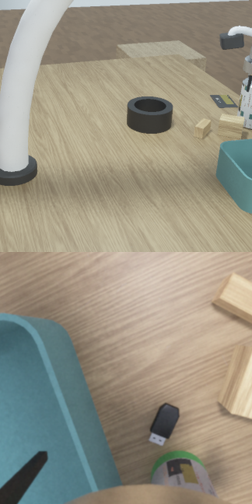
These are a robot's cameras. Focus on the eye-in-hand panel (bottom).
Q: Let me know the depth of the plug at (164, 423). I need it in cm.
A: Approximately 23.2 cm.
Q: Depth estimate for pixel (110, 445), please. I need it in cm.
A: Roughly 25.0 cm from the viewpoint.
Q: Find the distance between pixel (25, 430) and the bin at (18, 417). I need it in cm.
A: Approximately 1.5 cm.
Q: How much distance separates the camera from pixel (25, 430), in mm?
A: Roughly 250 mm.
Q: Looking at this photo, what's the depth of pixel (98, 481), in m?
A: About 0.191 m from the camera.
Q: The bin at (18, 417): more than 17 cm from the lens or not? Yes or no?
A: yes
